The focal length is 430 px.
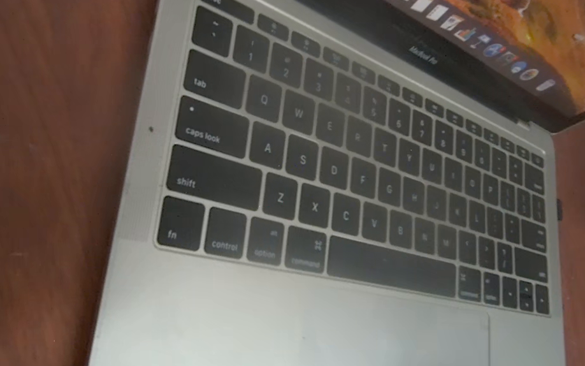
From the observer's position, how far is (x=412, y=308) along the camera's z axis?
0.235 metres

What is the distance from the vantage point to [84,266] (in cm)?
14.4

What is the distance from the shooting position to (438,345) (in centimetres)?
24.4

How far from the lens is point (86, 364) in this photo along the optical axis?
140mm

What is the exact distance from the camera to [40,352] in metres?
0.135

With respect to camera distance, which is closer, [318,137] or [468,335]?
[318,137]

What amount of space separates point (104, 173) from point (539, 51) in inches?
9.88

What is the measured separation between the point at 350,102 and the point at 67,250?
0.481 ft

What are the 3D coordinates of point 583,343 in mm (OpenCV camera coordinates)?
(209, 108, 348)

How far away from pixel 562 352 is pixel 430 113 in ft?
0.606

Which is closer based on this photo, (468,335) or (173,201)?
(173,201)

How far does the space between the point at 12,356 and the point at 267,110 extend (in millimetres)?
128

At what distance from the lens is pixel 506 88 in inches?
11.50

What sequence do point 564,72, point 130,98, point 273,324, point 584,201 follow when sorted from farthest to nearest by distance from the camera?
point 584,201 → point 564,72 → point 273,324 → point 130,98

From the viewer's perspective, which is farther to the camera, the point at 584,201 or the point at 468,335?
the point at 584,201

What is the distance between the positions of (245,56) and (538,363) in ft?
0.860

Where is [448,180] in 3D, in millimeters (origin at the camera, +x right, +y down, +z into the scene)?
(89, -2, 265)

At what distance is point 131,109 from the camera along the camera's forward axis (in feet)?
0.519

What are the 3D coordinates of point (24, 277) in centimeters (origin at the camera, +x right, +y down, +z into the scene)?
(-8.8, 2.9, 13.3)

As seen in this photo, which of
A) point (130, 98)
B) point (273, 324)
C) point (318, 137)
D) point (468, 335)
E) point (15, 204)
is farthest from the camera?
point (468, 335)

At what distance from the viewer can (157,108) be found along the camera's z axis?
15.9 cm

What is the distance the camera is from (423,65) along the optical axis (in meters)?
0.264

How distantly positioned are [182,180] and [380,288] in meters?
0.115
